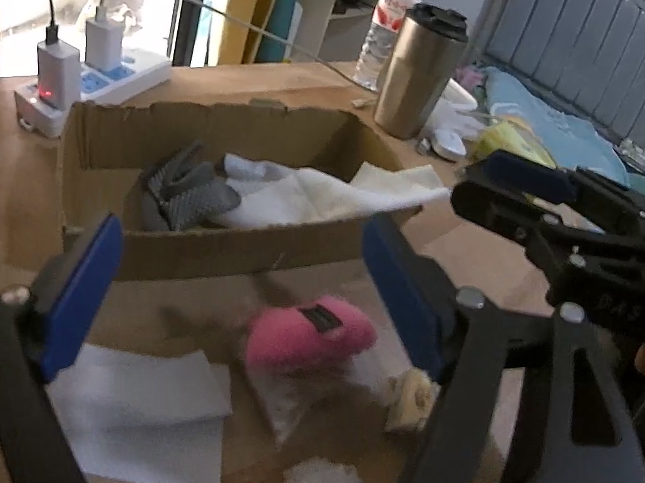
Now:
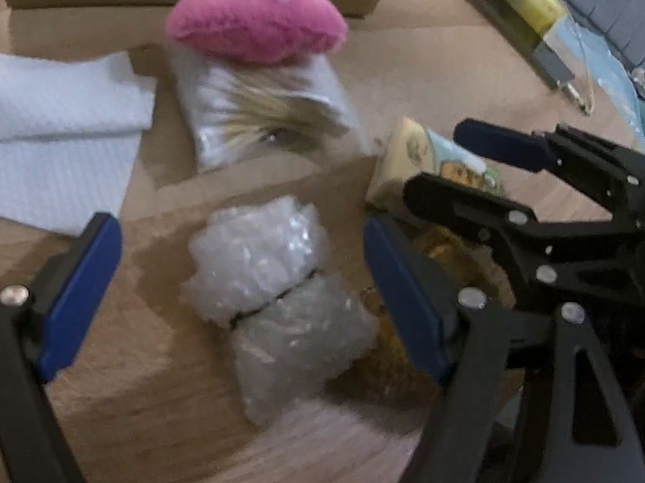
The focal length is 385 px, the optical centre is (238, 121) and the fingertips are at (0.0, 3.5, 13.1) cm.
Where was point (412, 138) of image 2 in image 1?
[419, 388]
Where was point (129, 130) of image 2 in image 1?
[218, 417]
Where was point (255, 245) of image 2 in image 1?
out of view
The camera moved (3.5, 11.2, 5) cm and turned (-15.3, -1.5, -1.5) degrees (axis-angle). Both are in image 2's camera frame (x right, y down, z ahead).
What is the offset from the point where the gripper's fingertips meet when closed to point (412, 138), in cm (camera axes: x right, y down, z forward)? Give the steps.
Match in image 1: (419, 388)
Lens distortion: too large to triangulate
Depth by eye ~ 16.5 cm
Right of the camera ~ 8.0 cm
Down from the camera ~ 0.8 cm
From the fingertips = (right, down, depth) - fingertips = (8.0, 0.8, 16.5) - (0.0, 3.5, 13.1) = (8.0, -2.7, 3.4) cm
Between the fingers? no
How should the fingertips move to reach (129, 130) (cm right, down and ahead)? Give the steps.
Match in image 1: (218, 417)
Lens distortion: too large to triangulate
Depth by eye ~ 15.9 cm
Right of the camera = (x - centre x) * depth / focal length = (129 - 238) * 15.9 / 385 = -4.5 cm
Down from the camera = (y - centre y) * depth / focal length = (130 - 121) * 15.9 / 385 = 0.4 cm
From the fingertips = (right, down, depth) - fingertips = (-4.5, 0.4, 15.9) - (0.0, 3.5, 13.1) = (-4.5, -3.1, 2.8) cm
Between the fingers? no
